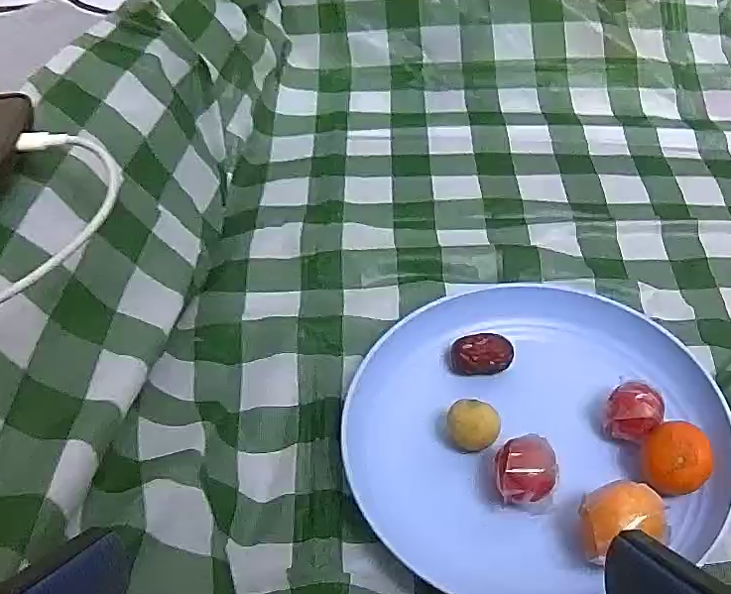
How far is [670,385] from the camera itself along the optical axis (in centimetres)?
36.6

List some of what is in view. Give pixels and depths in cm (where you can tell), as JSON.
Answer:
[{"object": "small yellow fruit", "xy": [473, 424], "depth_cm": 34.5}, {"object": "dark date", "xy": [480, 355], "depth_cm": 38.1}, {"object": "light blue plate", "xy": [394, 429], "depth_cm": 36.0}, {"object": "white charging cable", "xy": [5, 294]}]

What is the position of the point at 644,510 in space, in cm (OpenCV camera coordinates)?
(12.1, 9.0, 29.2)

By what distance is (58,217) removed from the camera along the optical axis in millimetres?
318

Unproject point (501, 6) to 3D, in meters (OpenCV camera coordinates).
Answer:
(0.113, -0.246, 0.581)

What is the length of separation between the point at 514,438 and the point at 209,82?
0.294 metres

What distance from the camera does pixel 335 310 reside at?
1.395 feet

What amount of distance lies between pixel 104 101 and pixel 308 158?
19.2 cm

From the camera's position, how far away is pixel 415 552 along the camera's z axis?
0.995ft

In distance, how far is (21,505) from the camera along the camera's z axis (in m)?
0.226

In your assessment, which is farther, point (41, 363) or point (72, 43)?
point (72, 43)

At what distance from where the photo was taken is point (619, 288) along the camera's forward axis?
438 mm

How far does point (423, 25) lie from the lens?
59.1 centimetres

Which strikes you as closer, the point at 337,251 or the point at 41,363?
the point at 41,363

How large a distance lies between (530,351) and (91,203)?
0.795 feet

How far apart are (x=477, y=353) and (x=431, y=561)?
0.118 metres

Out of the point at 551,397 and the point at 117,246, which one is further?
the point at 551,397

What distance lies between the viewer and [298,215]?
0.489 meters
